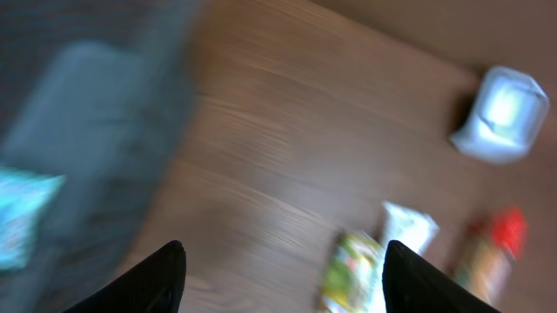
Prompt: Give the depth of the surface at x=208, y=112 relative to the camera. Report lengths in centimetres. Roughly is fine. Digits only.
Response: 48

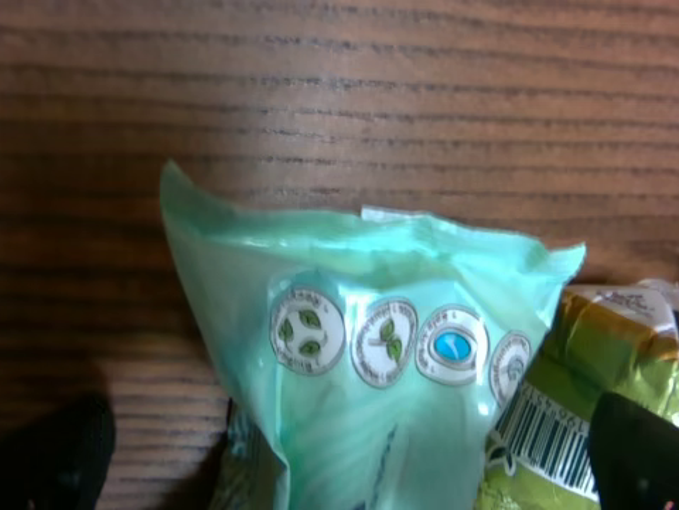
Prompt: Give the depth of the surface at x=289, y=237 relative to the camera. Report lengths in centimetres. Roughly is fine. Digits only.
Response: 7

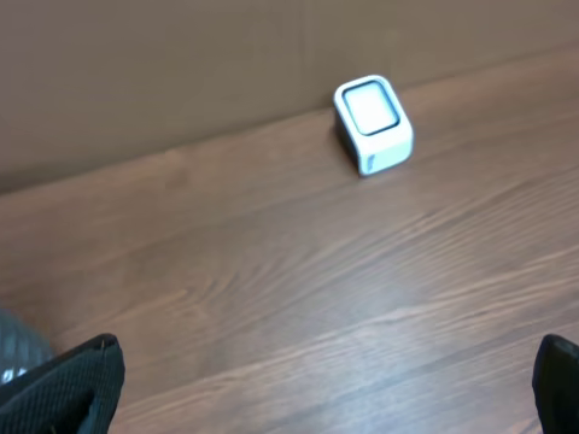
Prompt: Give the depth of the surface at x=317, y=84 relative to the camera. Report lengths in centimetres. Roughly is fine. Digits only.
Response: 66

